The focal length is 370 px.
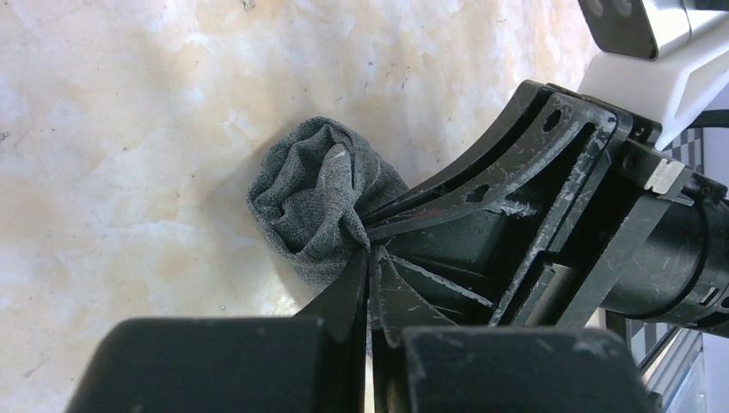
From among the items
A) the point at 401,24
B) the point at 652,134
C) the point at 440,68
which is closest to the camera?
the point at 652,134

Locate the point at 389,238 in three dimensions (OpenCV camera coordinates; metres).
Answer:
(0.007, 0.013, 0.149)

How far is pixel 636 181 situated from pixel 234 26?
159 millimetres

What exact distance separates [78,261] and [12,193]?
1.13 inches

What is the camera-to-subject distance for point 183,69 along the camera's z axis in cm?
14.5

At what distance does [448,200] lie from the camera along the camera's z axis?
139 millimetres

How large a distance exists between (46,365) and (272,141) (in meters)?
0.114

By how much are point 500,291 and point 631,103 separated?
7.9 centimetres

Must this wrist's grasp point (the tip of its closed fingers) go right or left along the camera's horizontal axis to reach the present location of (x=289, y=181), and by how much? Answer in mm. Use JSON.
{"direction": "left", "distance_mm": 35}

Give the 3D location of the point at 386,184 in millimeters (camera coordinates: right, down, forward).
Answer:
(7, -9, 159)

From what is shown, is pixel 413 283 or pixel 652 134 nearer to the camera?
pixel 652 134

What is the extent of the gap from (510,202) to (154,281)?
0.135 meters

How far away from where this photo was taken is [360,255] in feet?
0.427

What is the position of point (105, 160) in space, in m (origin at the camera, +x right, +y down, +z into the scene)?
(-0.095, -0.016, 0.131)

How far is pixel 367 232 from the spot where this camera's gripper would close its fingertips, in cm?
1.0

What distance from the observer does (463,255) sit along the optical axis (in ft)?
0.488

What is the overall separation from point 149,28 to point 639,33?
171 millimetres

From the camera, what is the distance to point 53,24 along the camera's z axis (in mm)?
122

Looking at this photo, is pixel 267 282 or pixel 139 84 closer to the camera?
pixel 139 84

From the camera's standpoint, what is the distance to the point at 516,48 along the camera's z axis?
277mm

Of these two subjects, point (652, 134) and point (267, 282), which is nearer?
point (652, 134)

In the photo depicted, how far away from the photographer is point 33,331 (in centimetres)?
12.1

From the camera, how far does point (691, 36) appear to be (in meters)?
0.109

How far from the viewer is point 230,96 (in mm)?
156

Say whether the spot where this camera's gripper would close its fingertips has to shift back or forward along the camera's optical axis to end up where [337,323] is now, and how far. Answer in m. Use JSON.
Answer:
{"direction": "back", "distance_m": 0.074}

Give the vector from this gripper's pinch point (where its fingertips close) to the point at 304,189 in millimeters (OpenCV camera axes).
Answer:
(-28, -26, 10)

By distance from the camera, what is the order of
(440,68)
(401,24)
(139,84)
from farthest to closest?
(440,68) > (401,24) > (139,84)
